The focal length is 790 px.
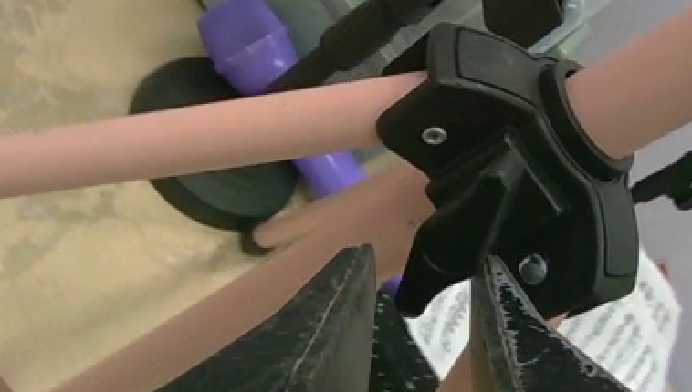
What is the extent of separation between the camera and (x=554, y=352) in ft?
0.302

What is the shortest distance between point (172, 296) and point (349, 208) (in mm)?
256

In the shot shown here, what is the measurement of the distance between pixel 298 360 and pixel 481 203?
5.7 cm

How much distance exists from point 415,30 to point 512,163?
0.313 metres

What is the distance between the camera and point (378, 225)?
178mm

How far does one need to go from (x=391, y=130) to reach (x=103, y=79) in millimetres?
338

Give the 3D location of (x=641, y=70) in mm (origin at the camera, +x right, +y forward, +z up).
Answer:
(53, 134, 22)

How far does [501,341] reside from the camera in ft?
0.321

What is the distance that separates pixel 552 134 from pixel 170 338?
124 mm

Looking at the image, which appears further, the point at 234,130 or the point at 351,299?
the point at 234,130

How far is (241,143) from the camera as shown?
16.2cm

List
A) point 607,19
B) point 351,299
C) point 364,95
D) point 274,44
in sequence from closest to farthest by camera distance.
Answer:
point 351,299, point 364,95, point 274,44, point 607,19

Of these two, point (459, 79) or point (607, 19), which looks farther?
point (607, 19)

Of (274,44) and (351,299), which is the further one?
(274,44)

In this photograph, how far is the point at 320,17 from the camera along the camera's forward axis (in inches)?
18.29

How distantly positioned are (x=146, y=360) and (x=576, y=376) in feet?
0.521

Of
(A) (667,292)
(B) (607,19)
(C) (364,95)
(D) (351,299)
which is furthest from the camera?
(B) (607,19)

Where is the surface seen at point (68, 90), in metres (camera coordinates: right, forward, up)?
(-0.142, 0.432, 0.056)

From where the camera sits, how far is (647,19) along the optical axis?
0.780 m

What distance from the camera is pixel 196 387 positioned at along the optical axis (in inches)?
3.44

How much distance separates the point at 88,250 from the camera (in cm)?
40.2

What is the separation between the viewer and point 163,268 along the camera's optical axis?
16.76 inches

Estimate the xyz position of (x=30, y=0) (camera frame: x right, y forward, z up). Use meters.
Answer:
(-0.166, 0.439, 0.105)
